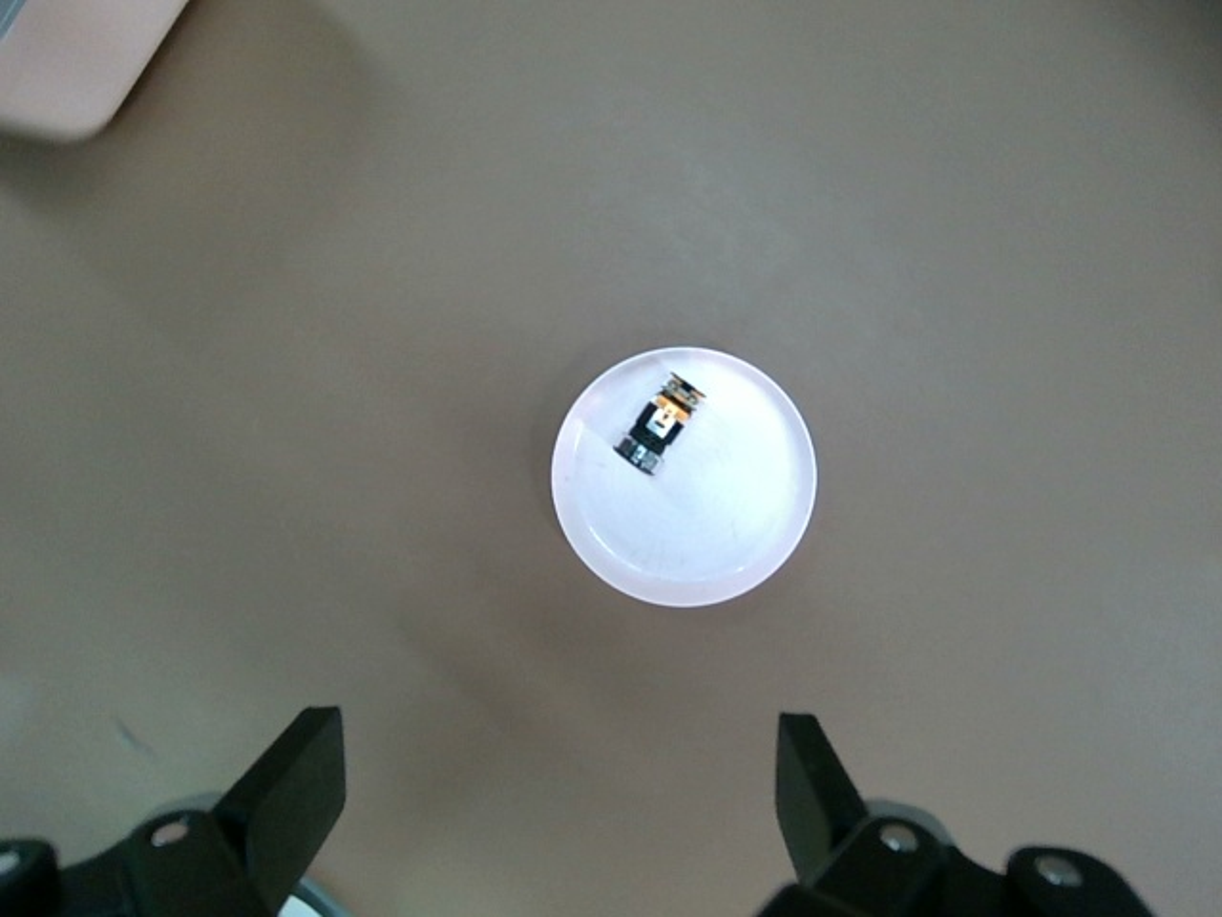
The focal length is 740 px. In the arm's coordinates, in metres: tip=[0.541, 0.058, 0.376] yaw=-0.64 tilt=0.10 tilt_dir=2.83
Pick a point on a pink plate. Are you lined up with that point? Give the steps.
Pink plate: at (736, 545)
Spot straight below the gripper: (643, 471)
Error right in the picture ≈ 0.066 m
Error up in the picture ≈ -0.057 m
Picture right, in the arm's axes = (cos(yaw), sin(yaw)) = (cos(-0.64), sin(-0.64)) = (0.802, -0.597)
Picture up, in the arm's axes = (-sin(yaw), cos(yaw)) = (0.597, 0.802)
Move = error right × picture right + error up × picture up = 0.066 × (0.802, -0.597) + (-0.057) × (0.597, 0.802) = (0.019, -0.085) m
New position = tip + move = (0.541, 0.058) + (0.019, -0.085) = (0.560, -0.027) m
Length of the move = √(0.019² + (-0.085)²) = 0.087 m
Lined up (within 0.02 m)? 0.087 ≥ 0.02, so no
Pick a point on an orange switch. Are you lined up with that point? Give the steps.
Orange switch: at (657, 428)
Spot straight below the gripper: (643, 471)
Error right in the picture ≈ 0.010 m
Error up in the picture ≈ 0.031 m
Picture right, in the arm's axes = (cos(yaw), sin(yaw)) = (cos(-0.64), sin(-0.64)) = (0.802, -0.597)
Picture up, in the arm's axes = (-sin(yaw), cos(yaw)) = (0.597, 0.802)
Move = error right × picture right + error up × picture up = 0.010 × (0.802, -0.597) + 0.031 × (0.597, 0.802) = (0.027, 0.019) m
New position = tip + move = (0.541, 0.058) + (0.027, 0.019) = (0.568, 0.077) m
Length of the move = √(0.027² + 0.019²) = 0.033 m
Lined up (within 0.02 m)? 0.033 ≥ 0.02, so no
